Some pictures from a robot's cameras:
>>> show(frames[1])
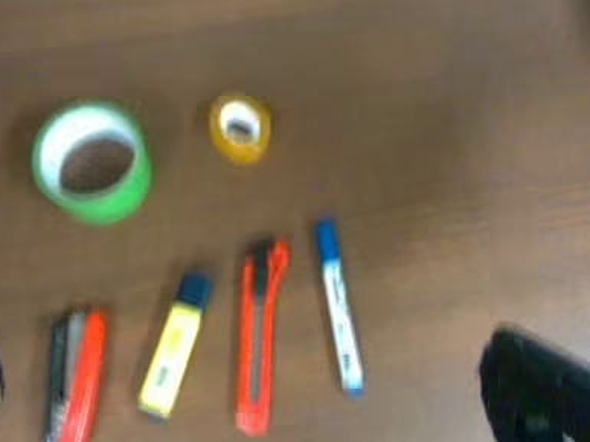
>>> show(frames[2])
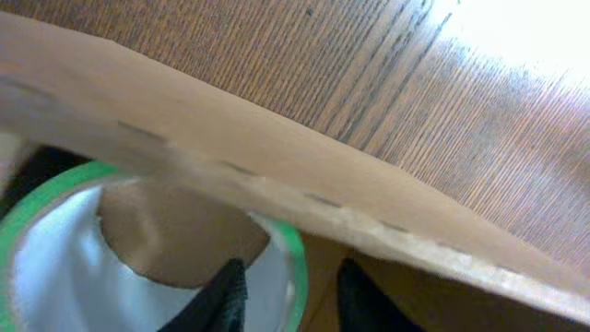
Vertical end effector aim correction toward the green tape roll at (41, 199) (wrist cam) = up
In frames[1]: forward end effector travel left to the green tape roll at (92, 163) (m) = 0.341
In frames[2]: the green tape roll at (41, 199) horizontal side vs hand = left
